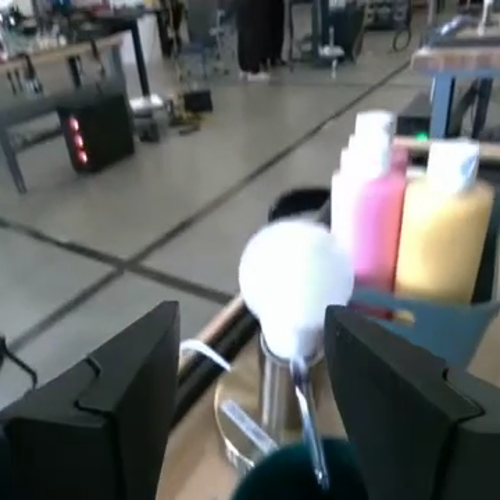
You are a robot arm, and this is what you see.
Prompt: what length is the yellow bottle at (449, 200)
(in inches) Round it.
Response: Probably 4 inches.

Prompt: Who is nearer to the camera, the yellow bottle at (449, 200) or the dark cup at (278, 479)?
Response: It looks like the dark cup is nearer.

